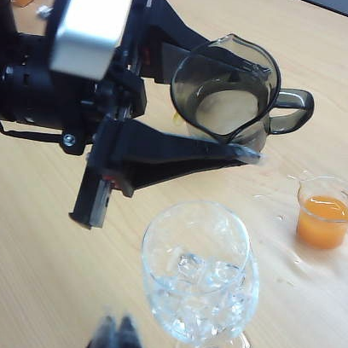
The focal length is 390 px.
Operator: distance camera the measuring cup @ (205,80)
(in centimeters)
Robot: ~23 centimeters.
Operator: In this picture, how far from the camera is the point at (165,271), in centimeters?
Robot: ~24 centimeters.
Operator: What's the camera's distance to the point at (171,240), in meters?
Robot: ~0.25 meters.
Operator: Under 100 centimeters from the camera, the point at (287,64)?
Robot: Yes.
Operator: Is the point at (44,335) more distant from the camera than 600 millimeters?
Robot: No.
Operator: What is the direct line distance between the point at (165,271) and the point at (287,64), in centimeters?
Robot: ~53 centimeters.
